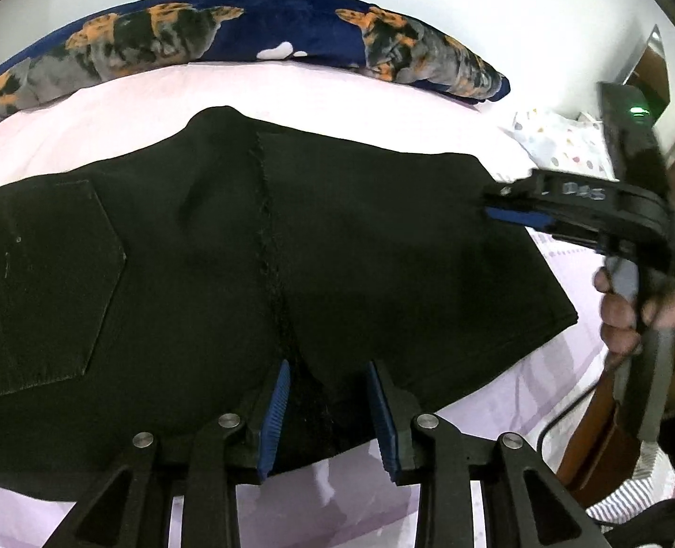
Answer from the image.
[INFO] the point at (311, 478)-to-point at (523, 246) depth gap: 11.5 cm.
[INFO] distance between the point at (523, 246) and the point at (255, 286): 21.9 cm.
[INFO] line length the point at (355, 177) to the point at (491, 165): 29.1 cm.
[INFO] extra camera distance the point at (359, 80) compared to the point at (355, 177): 18.2 cm.
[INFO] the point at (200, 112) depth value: 18.1 cm.
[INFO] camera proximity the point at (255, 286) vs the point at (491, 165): The point at (255, 286).
